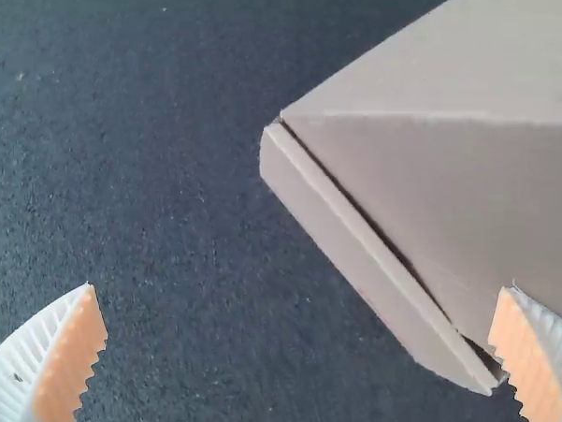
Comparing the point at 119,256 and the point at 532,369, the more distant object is the point at 119,256.
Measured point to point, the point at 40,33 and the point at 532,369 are 298 mm apart.
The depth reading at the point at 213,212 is 253 mm.
